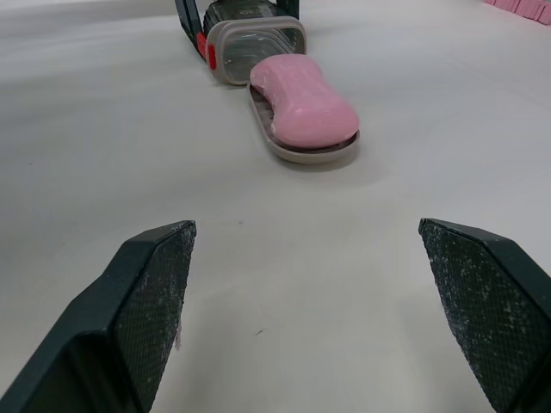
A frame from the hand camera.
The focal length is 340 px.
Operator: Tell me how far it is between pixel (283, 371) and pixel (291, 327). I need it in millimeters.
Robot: 16 millimeters
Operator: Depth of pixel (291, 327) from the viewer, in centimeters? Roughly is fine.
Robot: 12 centimeters
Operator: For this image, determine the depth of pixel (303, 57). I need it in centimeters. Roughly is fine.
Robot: 24 centimeters
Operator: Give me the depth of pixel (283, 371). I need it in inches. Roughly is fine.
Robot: 4 inches
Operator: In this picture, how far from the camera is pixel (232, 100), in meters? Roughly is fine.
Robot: 0.25 meters
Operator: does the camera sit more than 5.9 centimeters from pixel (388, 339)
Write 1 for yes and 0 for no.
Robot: 1
